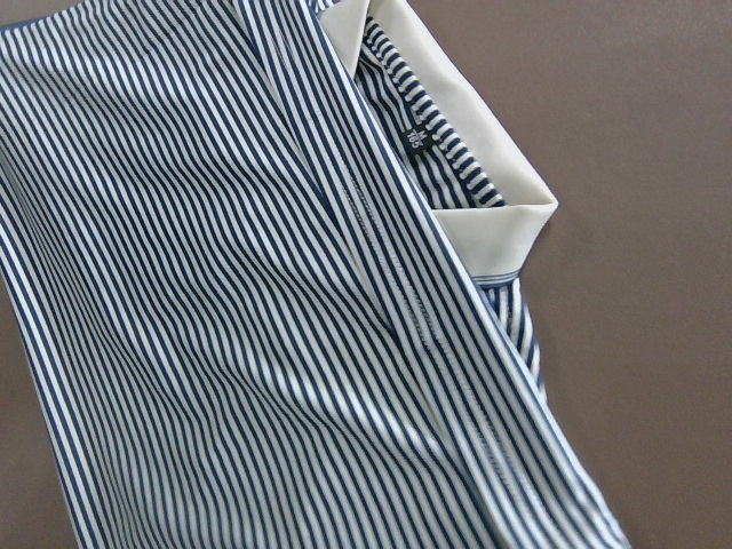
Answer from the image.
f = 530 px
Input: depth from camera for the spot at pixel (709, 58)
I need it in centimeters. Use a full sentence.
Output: The z-distance from the camera to the spot at pixel (709, 58) is 24.5 centimeters.
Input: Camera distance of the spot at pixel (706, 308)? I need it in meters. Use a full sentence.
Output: The estimated depth of the spot at pixel (706, 308) from the camera is 0.233 meters.
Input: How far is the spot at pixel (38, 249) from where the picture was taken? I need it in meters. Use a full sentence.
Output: Along the camera's viewing axis, the spot at pixel (38, 249) is 0.360 meters out.
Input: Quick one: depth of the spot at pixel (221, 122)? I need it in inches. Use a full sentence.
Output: The estimated depth of the spot at pixel (221, 122) from the camera is 12.4 inches.
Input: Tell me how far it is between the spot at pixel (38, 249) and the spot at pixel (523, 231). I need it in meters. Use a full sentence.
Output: The vector from the spot at pixel (38, 249) to the spot at pixel (523, 231) has a length of 0.317 meters.
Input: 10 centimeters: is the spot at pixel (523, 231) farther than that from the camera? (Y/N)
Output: Y
